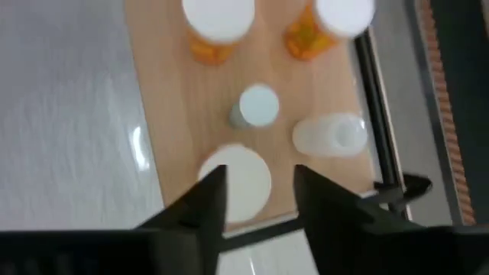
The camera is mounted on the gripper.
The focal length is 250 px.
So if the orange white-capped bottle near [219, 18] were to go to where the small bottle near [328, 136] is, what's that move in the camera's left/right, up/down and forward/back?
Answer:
7.4 centimetres to the right, 7.1 centimetres down and 2.4 centimetres forward
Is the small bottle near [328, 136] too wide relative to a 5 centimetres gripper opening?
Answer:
nope
